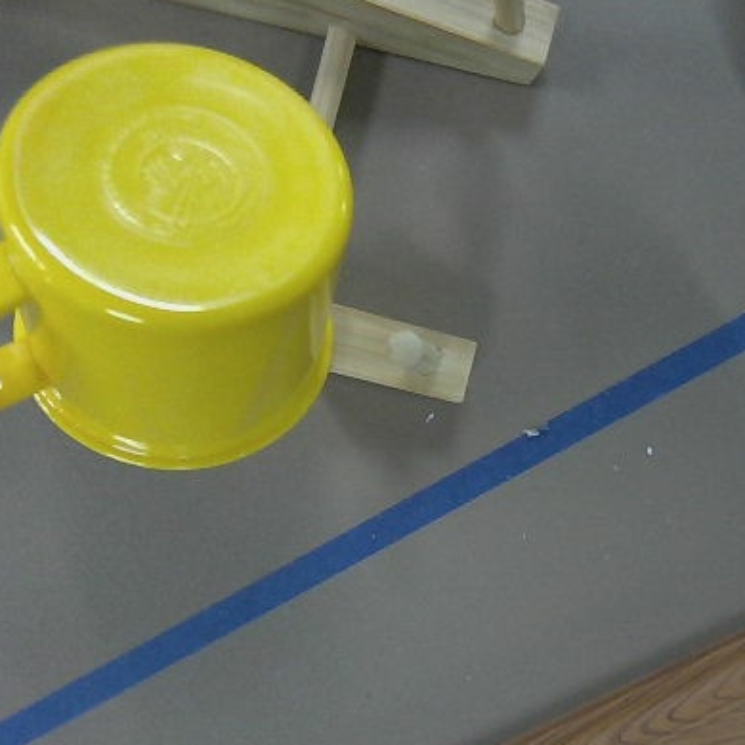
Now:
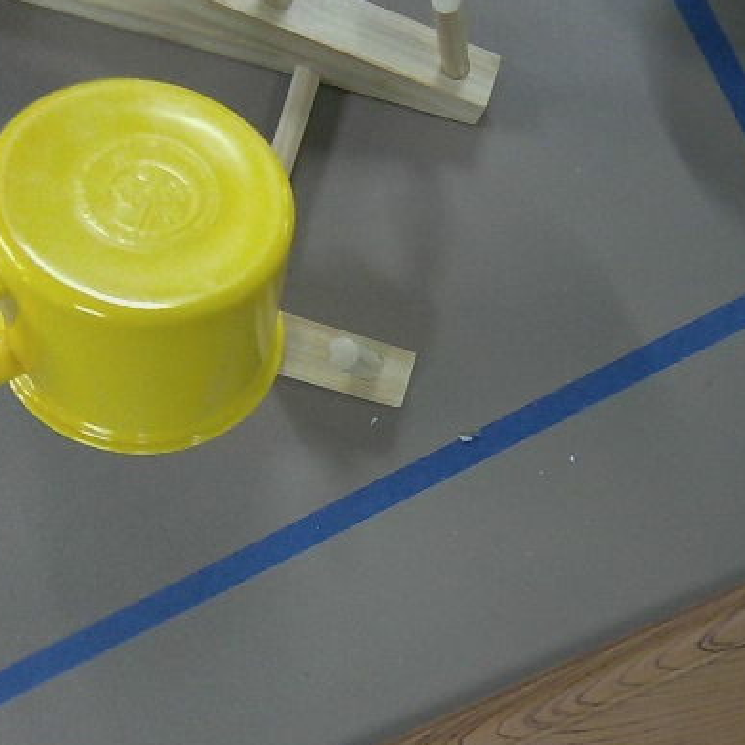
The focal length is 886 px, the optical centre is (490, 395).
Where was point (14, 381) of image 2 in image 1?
[39, 393]
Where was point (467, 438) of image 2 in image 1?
[533, 432]
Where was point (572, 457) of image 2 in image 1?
[649, 450]
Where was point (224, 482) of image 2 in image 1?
[269, 490]
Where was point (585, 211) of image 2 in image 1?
[654, 176]
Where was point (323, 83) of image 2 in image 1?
[360, 45]
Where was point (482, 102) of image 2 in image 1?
[539, 58]
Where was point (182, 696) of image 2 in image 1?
[234, 723]
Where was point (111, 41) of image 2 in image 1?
[123, 6]
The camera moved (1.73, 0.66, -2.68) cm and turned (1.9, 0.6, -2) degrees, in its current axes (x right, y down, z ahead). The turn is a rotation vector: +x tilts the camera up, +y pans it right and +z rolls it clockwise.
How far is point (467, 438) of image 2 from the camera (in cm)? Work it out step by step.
Same point in image 1: (533, 432)
Lens distortion: small
With the camera's turn undone = (533, 432) rotated by (-1.9, -0.6, 2) degrees = (522, 463)
Disparity in x = 522 - 467 = 55 px
Pixels from centre = 522 - 490 = 32 px
Depth = (focal length * move right - pixels from centre * move ahead) / disparity = (886 * 1.73 - 32 * (-2.68)) / 55 = (1532.78 - (-85.76)) / 55 = 1618.54 / 55 = 29.4 cm
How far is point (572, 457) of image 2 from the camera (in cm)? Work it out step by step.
Same point in image 1: (649, 450)
Lens distortion: small
With the camera's turn undone = (649, 450) rotated by (-1.9, -0.6, 2) degrees = (637, 485)
Disparity in x = 637 - 572 = 65 px
Pixels from centre = 637 - 490 = 147 px
Depth = (focal length * move right - pixels from centre * move ahead) / disparity = (886 * 1.73 - 147 * (-2.68)) / 65 = (1532.78 - (-393.96)) / 65 = 1926.74 / 65 = 29.6 cm
